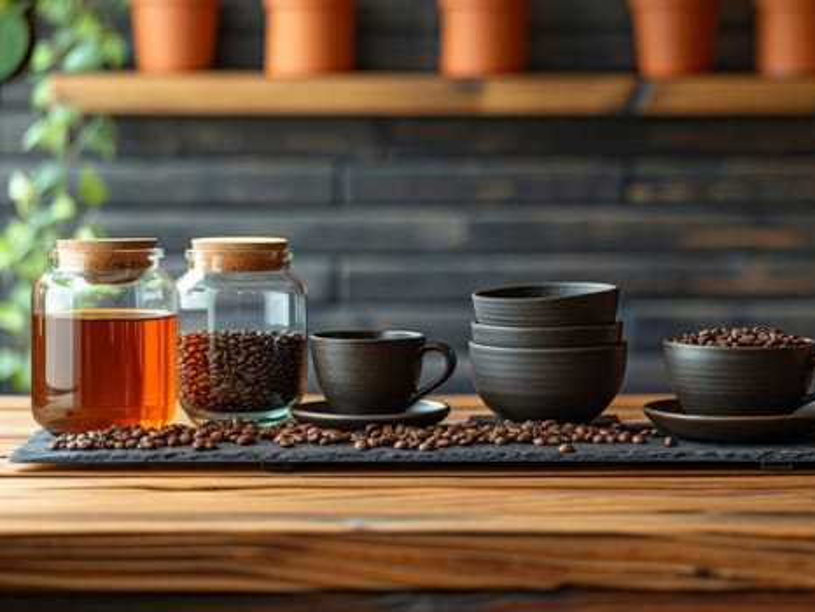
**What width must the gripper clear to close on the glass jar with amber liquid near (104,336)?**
Approx. 0.12 m.

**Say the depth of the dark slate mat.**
Approx. 1.89 m.

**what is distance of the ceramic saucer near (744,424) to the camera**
Approx. 1.92 m.

